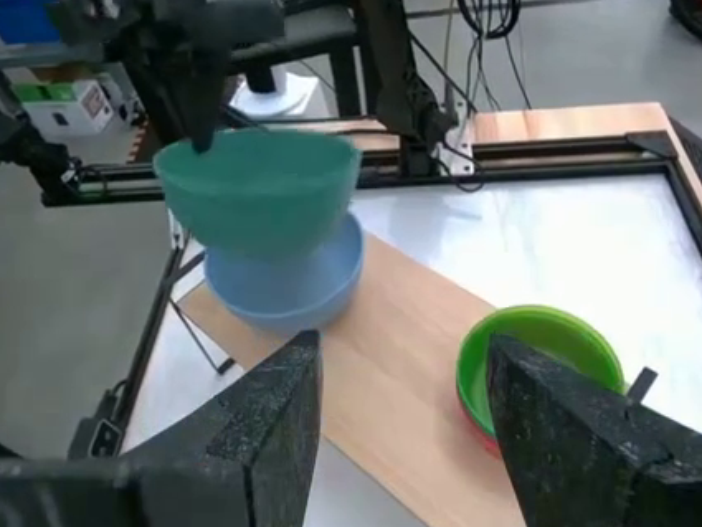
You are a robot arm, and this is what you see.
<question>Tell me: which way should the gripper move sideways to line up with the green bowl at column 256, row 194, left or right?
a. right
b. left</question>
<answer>b.</answer>
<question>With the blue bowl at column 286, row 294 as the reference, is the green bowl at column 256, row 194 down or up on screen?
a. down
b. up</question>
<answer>b.</answer>
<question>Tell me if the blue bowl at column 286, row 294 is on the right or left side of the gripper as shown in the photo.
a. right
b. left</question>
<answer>b.</answer>
